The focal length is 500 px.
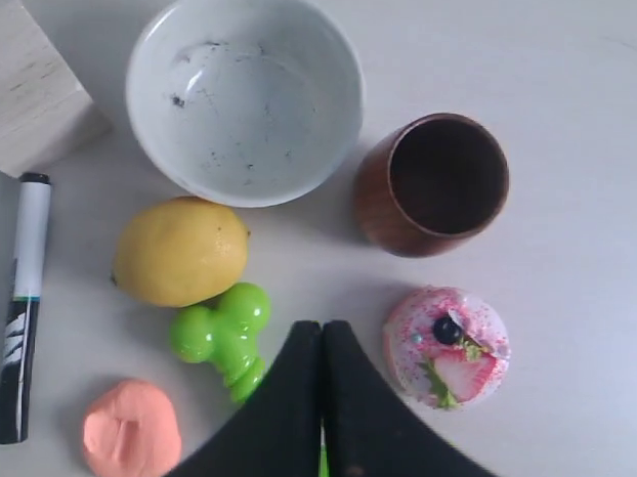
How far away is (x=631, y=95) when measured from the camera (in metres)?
0.372

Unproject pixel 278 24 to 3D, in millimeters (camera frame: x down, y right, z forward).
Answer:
(-127, -24, 294)

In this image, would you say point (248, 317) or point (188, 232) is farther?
point (248, 317)

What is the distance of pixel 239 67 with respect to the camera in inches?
12.36

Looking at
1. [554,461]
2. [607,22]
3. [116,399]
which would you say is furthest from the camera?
[607,22]

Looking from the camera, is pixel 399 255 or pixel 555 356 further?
pixel 555 356

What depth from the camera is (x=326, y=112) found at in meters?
0.307

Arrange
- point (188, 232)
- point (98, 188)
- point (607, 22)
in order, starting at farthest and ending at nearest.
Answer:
point (607, 22)
point (98, 188)
point (188, 232)

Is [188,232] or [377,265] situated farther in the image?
[377,265]

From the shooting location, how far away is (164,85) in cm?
29.0

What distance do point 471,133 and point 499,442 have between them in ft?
0.640

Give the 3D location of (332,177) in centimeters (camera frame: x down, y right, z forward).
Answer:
(-4.0, 0.9, 33.0)

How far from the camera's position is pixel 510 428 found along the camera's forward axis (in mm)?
327

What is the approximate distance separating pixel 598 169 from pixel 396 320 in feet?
0.629

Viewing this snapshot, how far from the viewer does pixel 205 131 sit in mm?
309

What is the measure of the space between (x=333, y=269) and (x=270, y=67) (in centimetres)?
13.5

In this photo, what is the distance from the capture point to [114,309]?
302 millimetres

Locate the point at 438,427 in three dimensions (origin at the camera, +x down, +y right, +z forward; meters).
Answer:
(0.117, 0.075, 0.321)

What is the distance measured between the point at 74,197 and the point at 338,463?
0.918ft

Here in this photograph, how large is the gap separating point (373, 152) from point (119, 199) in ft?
0.514

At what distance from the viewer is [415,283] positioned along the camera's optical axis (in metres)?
0.330

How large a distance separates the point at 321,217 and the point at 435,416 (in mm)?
143

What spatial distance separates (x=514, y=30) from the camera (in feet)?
1.202
